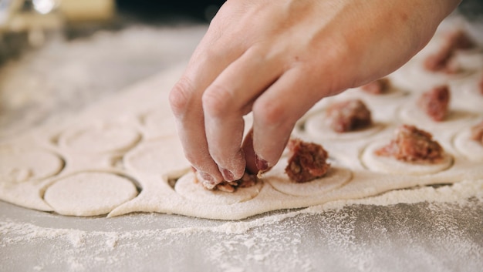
How long is the cut dough round seen at x=89, y=193 in reality? Report lengths in centimeters.
5.3
Judging from the image, how far is the cut dough round seen at x=89, y=193 from the ground meat filling seen at x=413, y=146? Report lengths in centimeters.
19.4
